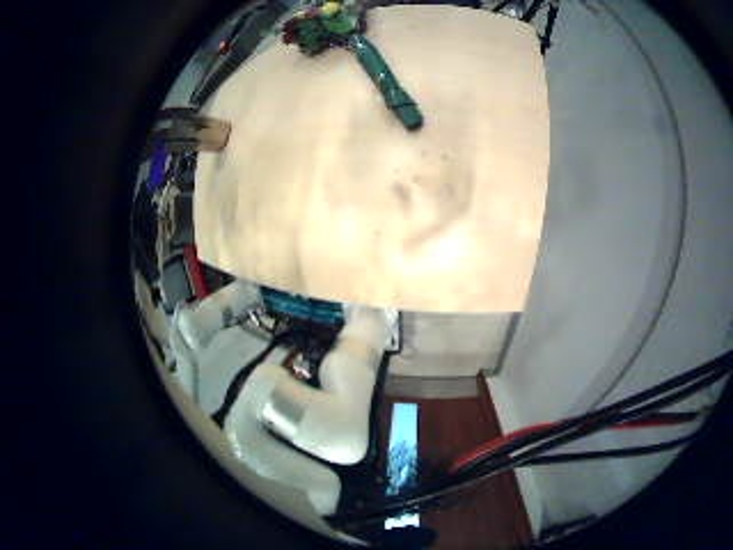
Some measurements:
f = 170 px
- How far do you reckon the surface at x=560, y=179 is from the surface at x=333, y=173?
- 56.3 cm
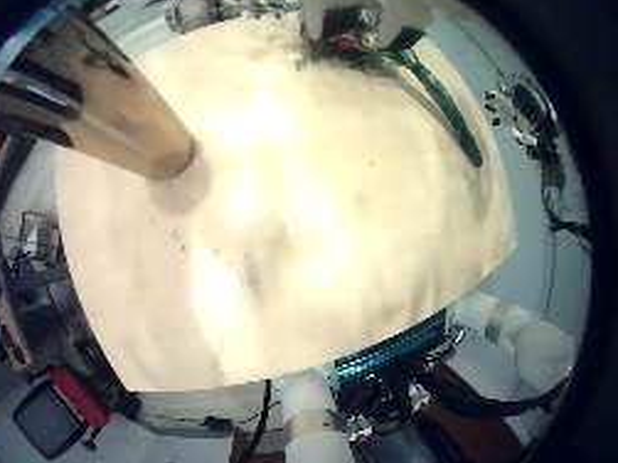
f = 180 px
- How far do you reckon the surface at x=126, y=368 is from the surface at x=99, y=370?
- 129.5 cm
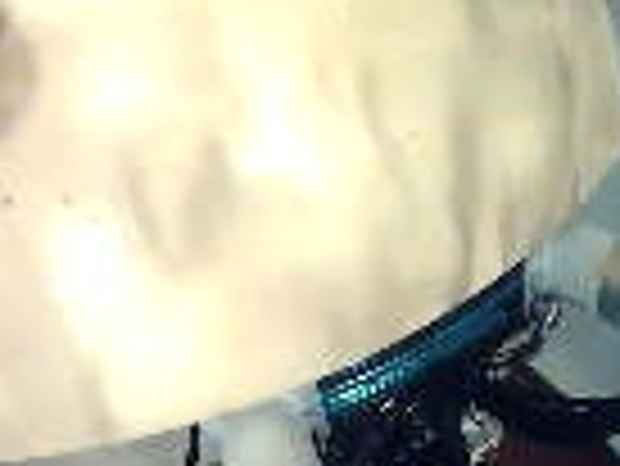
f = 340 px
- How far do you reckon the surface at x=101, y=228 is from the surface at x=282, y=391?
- 23.2 cm
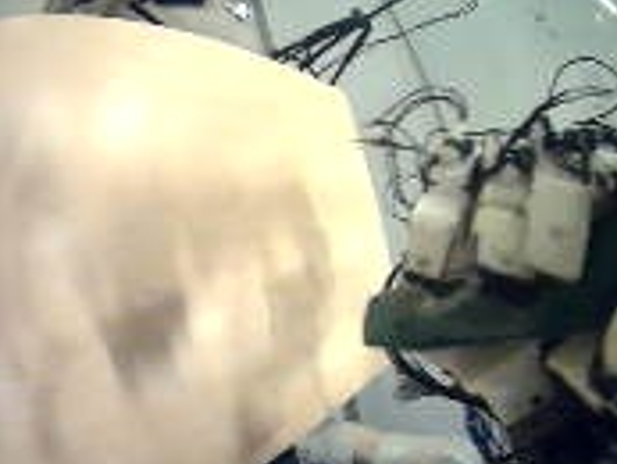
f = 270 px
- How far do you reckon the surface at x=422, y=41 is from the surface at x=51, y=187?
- 139.0 cm
